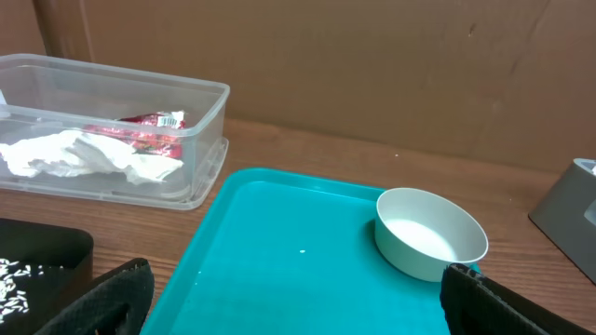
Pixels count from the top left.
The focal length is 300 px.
What is the separation between the fingertips and the red snack wrapper?
Answer:
28.0 centimetres
From the tips of the fingers, how far forward along the approach axis is the tray seen at column 284, row 273?
Answer:
15.2 centimetres
If the gripper were to line up with the tray seen at column 284, row 273, would it shift left or right?
Answer:
Left
